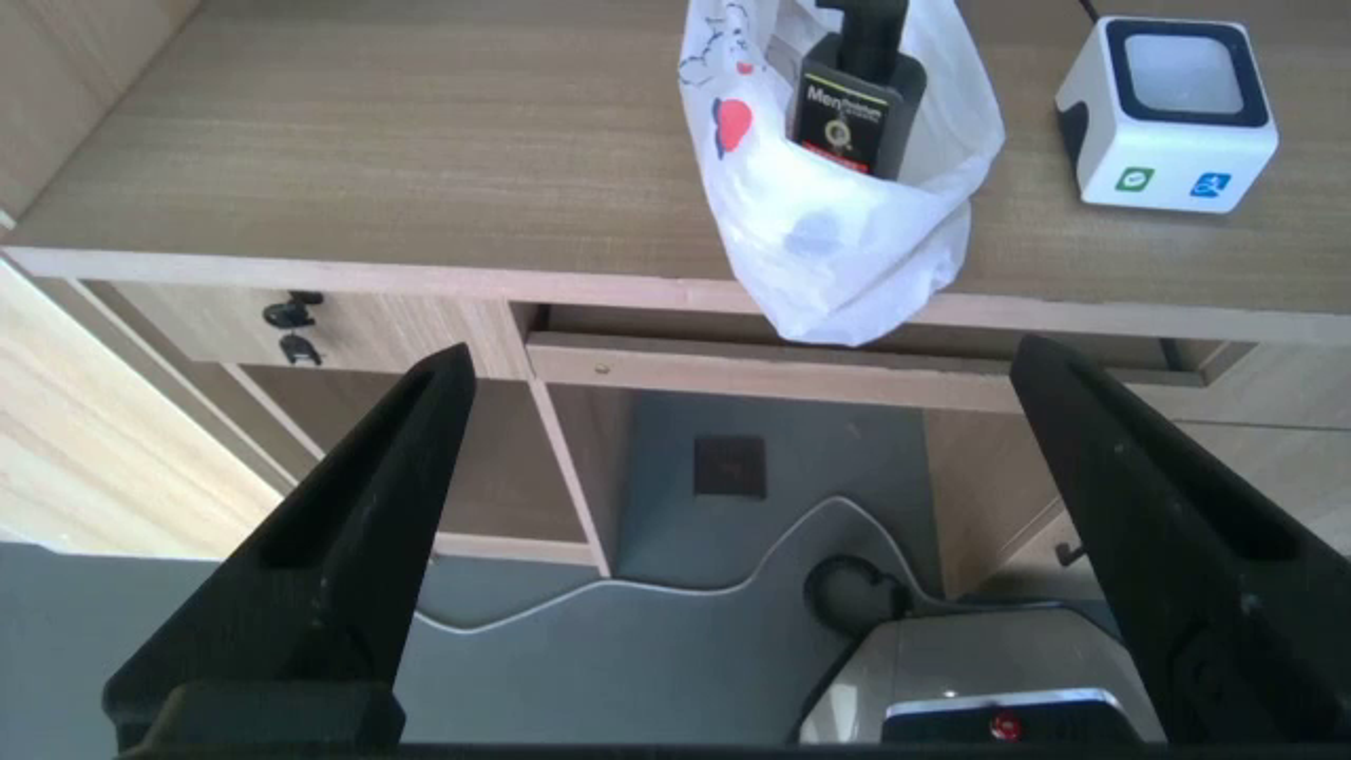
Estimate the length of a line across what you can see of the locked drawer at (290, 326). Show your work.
Actual size ≈ 28.0 cm
Endpoints: (151, 319), (521, 340)
Size in the image = √((521 − 151)² + (340 − 319)²) = 371 px
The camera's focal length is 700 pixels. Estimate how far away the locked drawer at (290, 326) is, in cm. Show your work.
Depth = focal length × actual size ÷ size in the image = 700 × 28.0 ÷ 371 = 52.8 cm
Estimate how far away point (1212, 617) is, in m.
0.080
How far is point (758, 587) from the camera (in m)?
0.995
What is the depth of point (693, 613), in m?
0.979
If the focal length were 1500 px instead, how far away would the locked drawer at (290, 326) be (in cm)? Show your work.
Depth = focal length × actual size ÷ size in the image = 1500 × 28.0 ÷ 371 = 113.2 cm
